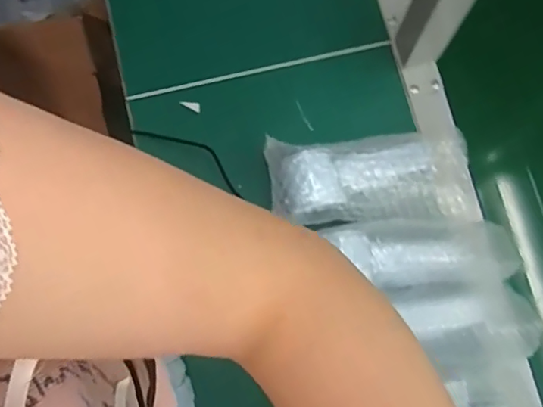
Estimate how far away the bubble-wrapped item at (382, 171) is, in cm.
52.0
